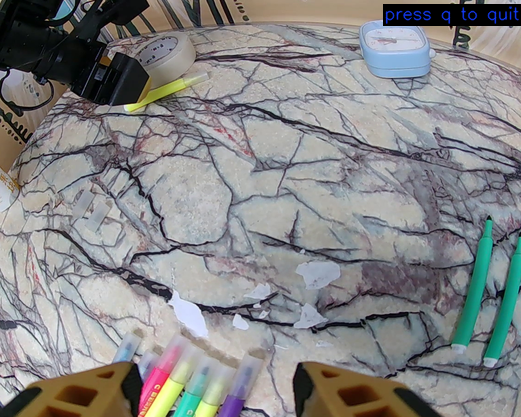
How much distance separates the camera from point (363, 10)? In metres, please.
About 0.391 metres.
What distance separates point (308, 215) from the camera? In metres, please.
About 0.273 metres.
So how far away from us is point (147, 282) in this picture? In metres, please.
About 0.275 metres.
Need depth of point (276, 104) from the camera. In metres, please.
About 0.348 metres.
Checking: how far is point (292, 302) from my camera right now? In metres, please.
About 0.240 metres.
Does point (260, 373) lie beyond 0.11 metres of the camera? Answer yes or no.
Yes.
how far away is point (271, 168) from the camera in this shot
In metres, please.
About 0.306 metres.
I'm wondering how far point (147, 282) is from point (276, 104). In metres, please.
About 0.241 metres.
